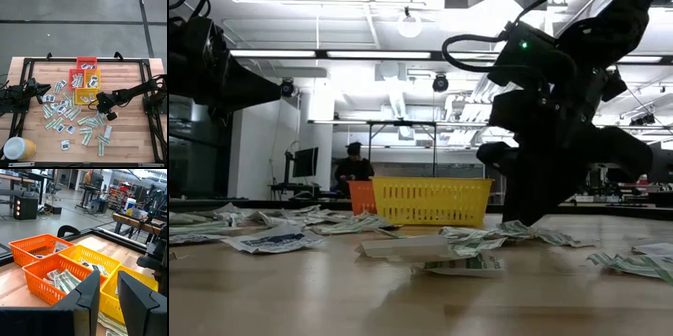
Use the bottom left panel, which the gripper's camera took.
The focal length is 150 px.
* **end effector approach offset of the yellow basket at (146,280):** 26 centimetres
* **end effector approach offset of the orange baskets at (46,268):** 24 centimetres
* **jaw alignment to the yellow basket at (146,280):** 13 centimetres right, then 15 centimetres down
